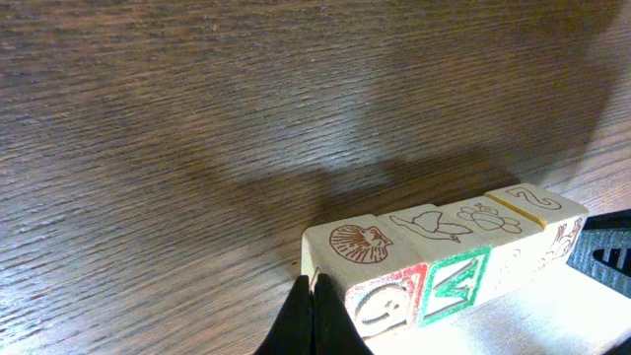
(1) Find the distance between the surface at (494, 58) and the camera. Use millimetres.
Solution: Approximately 118 millimetres
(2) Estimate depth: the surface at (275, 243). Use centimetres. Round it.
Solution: Approximately 11 centimetres
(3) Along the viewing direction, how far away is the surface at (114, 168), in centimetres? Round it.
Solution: Approximately 8 centimetres
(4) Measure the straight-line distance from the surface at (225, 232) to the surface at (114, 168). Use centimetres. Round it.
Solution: Approximately 4 centimetres
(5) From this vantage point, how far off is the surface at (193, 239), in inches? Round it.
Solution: Approximately 4 inches
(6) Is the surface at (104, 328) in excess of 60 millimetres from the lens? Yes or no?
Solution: Yes
